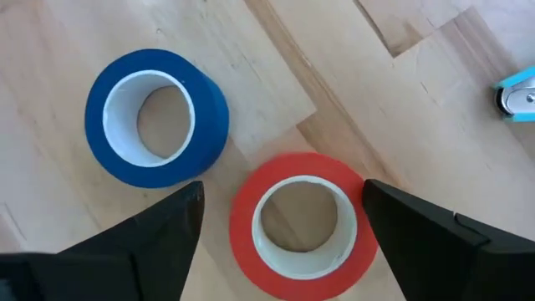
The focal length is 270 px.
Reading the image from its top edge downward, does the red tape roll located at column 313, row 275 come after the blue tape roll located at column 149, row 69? yes
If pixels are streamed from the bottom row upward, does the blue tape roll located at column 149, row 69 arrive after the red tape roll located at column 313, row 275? yes
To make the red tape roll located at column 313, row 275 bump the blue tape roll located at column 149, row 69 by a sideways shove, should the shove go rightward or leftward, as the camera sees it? leftward
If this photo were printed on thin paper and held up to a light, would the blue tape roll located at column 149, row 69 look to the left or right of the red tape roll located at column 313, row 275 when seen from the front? left
